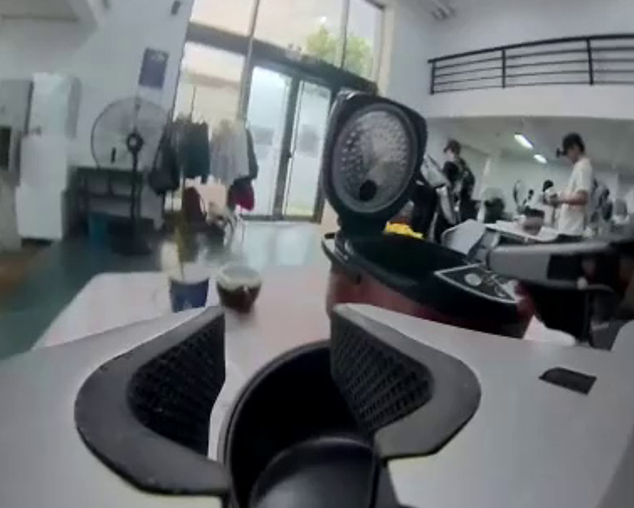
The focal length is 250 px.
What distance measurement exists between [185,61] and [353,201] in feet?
10.98

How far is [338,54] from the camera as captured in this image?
350.0cm

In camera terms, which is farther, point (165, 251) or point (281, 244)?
point (281, 244)

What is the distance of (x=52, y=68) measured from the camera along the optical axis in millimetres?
1343

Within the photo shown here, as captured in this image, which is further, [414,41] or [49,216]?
[414,41]

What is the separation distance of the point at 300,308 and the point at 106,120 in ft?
9.85

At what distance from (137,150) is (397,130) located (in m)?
2.30

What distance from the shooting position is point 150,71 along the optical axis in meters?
1.99

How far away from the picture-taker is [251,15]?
2474mm

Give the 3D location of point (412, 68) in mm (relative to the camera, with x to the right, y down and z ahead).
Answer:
(2067, -3527, 4111)

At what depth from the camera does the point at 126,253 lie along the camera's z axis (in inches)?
77.93

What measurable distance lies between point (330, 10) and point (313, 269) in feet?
15.35

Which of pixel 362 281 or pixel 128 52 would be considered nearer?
pixel 362 281

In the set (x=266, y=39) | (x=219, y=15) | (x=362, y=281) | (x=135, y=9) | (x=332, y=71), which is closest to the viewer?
(x=362, y=281)

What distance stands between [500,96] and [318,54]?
3.27 metres

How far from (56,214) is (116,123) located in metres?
1.19

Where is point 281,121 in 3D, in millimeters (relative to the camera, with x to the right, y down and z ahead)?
(-498, -1972, 3447)

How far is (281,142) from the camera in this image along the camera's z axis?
3574mm

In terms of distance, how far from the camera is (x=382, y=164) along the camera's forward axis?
527 millimetres

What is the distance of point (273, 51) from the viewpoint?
288.8 cm

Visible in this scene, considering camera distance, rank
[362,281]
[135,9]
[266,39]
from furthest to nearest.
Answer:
1. [266,39]
2. [135,9]
3. [362,281]

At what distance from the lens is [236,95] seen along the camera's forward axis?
9.467 ft

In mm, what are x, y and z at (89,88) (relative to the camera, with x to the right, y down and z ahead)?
(-2461, -1666, 1691)
